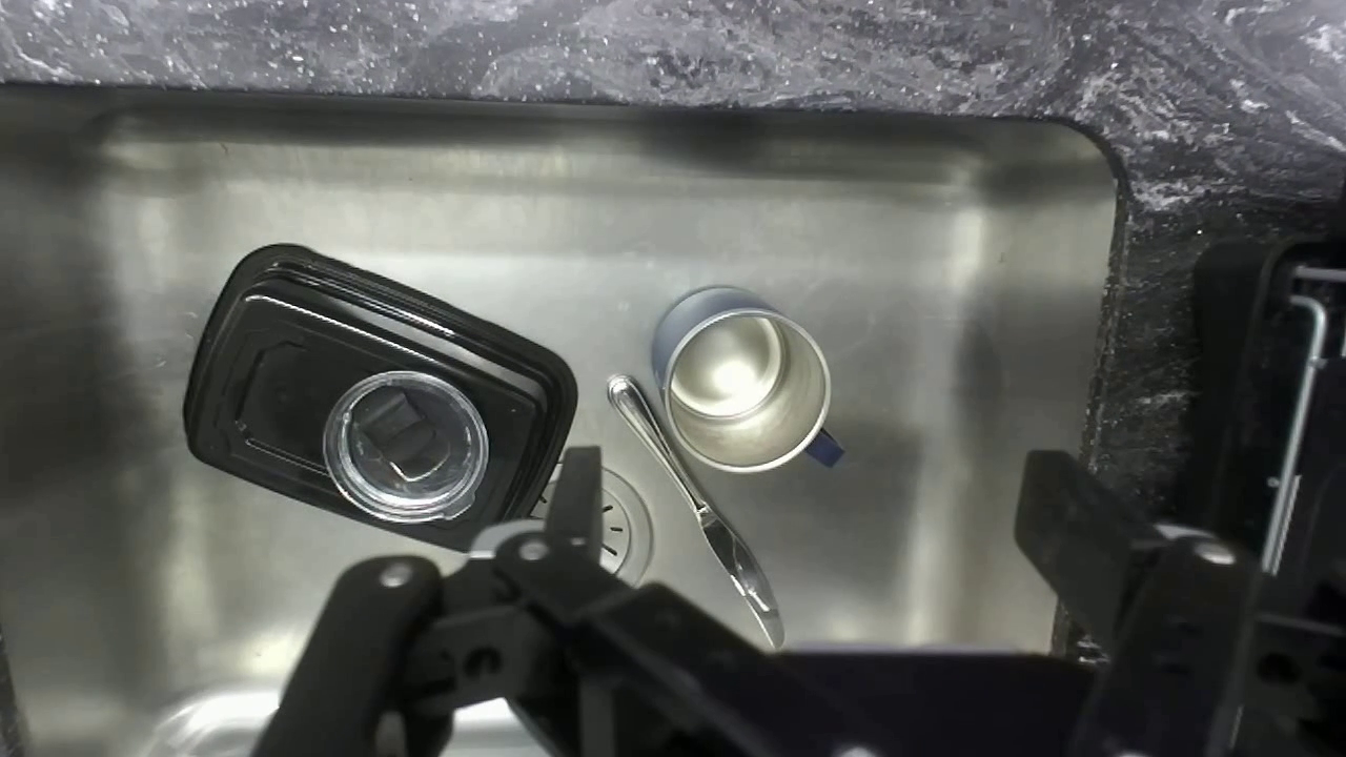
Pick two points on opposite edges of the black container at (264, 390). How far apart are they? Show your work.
Actual size ≈ 13.8 cm
Edges: (337, 513), (420, 293)
Size in the image = √((420 − 337)² + (513 − 293)²) = 235 px
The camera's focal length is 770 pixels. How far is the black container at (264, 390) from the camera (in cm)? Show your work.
Distance = focal length × actual size ÷ size in the image = 770 × 13.8 ÷ 235 = 45.2 cm
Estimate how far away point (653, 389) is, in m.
0.499
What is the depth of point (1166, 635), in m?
0.090
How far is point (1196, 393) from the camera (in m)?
0.373
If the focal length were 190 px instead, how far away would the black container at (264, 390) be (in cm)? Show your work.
Distance = focal length × actual size ÷ size in the image = 190 × 13.8 ÷ 235 = 11.2 cm
